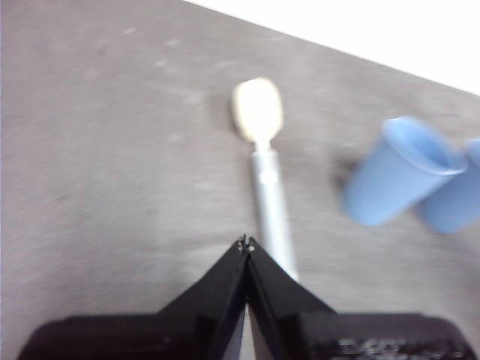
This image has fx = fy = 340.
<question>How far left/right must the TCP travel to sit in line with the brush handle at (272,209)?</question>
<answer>The lateral move that lines the hand up with the brush handle at (272,209) is 26 mm right.</answer>
